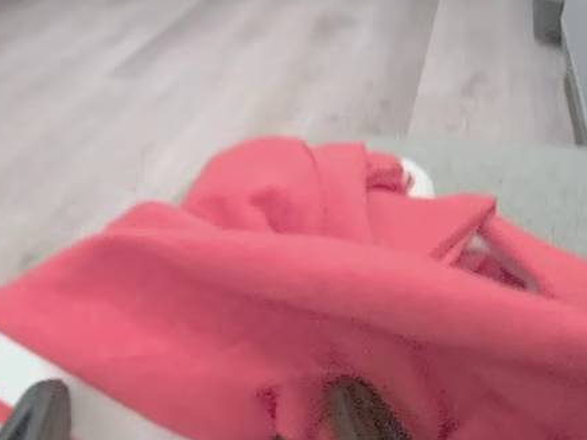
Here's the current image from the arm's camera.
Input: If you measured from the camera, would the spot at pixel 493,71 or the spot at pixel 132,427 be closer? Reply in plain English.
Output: It looks like the spot at pixel 132,427 is nearer.
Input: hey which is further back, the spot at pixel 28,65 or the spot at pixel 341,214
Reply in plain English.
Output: The spot at pixel 28,65 is more distant.
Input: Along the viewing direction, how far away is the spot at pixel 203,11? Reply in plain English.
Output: Somewhere near 6.9 feet.
